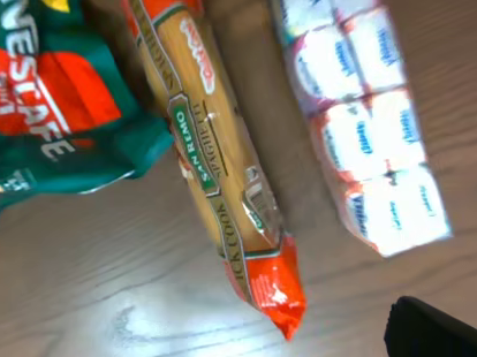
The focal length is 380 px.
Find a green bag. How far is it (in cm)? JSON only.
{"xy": [28, 122], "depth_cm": 26.1}
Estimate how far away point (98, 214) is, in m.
0.342
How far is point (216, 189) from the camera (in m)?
0.279
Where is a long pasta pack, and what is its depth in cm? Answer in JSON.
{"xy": [186, 76], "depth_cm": 25.9}
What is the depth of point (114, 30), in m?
0.316
